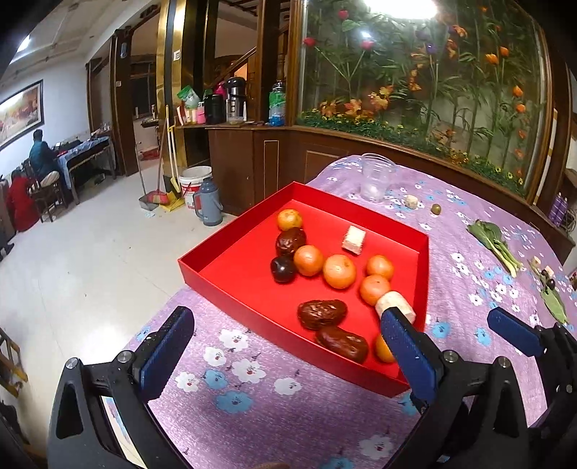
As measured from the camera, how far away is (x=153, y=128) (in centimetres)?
330.6

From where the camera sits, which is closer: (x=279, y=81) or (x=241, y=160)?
(x=279, y=81)

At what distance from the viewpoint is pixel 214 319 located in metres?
0.20

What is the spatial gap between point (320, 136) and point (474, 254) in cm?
123.8

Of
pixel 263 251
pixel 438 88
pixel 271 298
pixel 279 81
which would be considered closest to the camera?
pixel 271 298

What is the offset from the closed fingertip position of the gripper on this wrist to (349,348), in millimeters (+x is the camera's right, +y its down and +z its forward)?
(48, 46, 22)

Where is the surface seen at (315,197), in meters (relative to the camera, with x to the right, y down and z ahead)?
(0.045, -0.075, 0.353)

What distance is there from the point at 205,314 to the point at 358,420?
169mm

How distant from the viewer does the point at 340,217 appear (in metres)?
0.35

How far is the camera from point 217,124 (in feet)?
4.60

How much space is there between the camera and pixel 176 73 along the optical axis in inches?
51.92

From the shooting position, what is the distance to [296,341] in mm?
158

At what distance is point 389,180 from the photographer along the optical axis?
0.41 metres

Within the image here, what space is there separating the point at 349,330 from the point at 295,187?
248mm

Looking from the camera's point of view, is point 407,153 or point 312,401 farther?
point 407,153

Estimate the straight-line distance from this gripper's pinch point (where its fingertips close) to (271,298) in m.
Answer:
0.09

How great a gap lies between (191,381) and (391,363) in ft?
0.57

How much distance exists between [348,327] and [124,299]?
1.40m

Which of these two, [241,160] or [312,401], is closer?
[312,401]

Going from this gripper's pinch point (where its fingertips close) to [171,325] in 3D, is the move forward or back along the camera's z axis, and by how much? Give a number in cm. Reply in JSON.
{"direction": "back", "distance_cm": 4.6}

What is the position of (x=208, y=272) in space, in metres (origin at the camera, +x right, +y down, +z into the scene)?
(-0.087, 0.032, 0.234)

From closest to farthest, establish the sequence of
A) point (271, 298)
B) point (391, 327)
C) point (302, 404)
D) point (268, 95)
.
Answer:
point (391, 327) → point (302, 404) → point (271, 298) → point (268, 95)

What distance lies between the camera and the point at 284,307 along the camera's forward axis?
21.1 centimetres

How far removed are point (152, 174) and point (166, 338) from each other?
11.034 feet

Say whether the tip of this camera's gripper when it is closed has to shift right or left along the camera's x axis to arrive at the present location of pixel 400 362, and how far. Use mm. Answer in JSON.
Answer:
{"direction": "right", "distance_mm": 51}

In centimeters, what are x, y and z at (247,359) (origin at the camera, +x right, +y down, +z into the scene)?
(-3.5, 10.0, 17.2)

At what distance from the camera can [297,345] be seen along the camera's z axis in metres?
0.16
